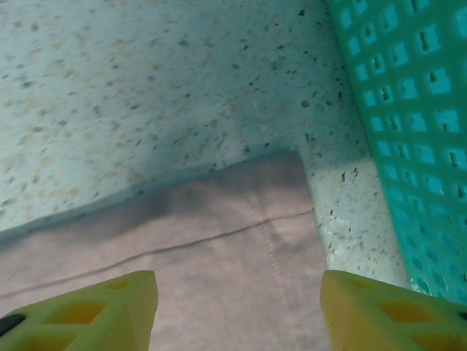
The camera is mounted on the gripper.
In the gripper's forward direction, the gap from the tips to the teal basket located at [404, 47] measures 3 centimetres.
To line up with the teal basket, the gripper must shift right.
To bring the jaws onto the teal basket vertically in the wrist view, the gripper should travel 7 centimetres up.
From the viewpoint of this photo, the cloth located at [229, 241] is 13 centimetres away.
